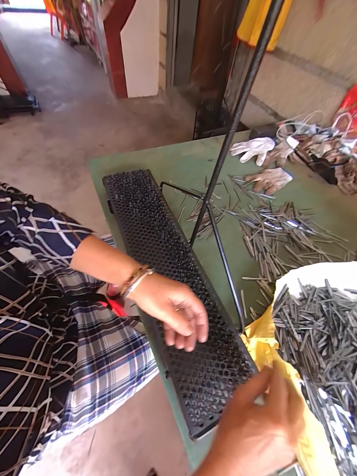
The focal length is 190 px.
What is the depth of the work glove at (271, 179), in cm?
70.7
